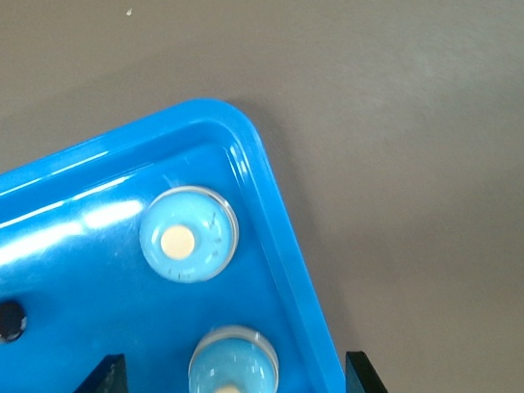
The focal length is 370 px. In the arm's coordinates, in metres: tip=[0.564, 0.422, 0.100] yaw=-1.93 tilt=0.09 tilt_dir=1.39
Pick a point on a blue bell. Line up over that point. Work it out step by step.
Blue bell: pixel (235, 376)
Going straight down, the gripper lands at: (256, 289)
Gap right in the image ≈ -0.011 m
Gap up in the image ≈ -0.047 m
Image right, in the arm's axes = (cos(yaw), sin(yaw)) = (cos(-1.93), sin(-1.93)) = (-0.352, -0.936)
Image up, in the arm's axes = (-sin(yaw), cos(yaw)) = (0.936, -0.352)
Move = gap right × image right + gap up × image up = -0.011 × (-0.352, -0.936) + (-0.047) × (0.936, -0.352) = (-0.040, 0.027) m
Goal = tip + move = (0.564, 0.422) + (-0.040, 0.027) = (0.524, 0.449) m
Distance to move = √((-0.040)² + 0.027²) = 0.048 m
Lined up before moving (within 0.02 m)? 0.048 ≥ 0.02, so no
